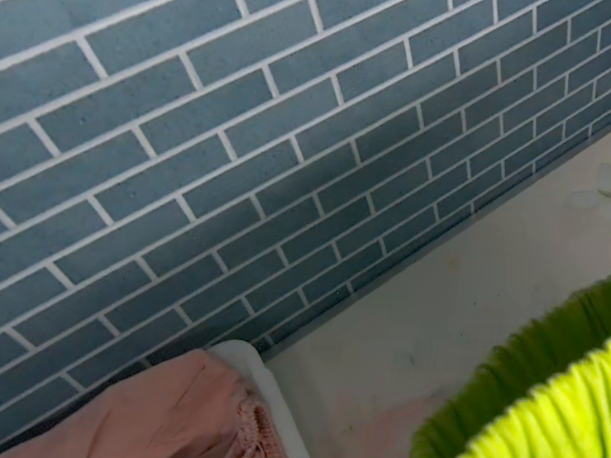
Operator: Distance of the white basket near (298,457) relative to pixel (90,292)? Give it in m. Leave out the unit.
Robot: 0.254
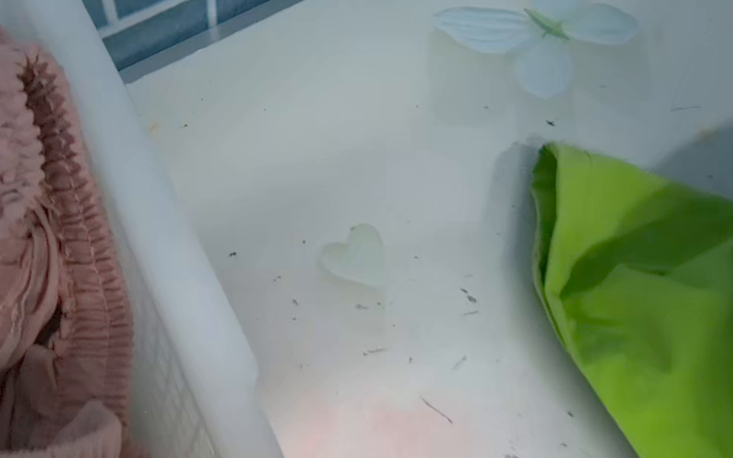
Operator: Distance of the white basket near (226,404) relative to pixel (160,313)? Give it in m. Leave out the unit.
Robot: 0.030
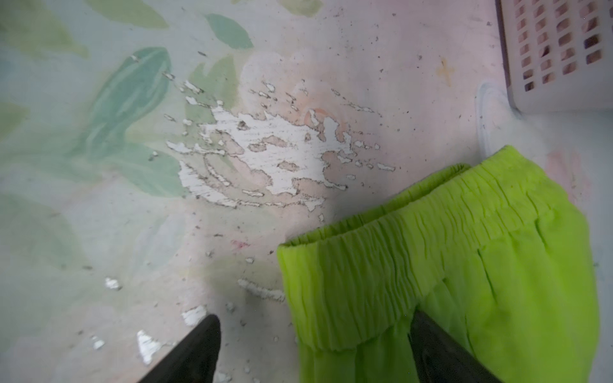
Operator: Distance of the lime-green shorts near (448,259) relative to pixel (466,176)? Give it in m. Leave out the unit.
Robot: 0.057
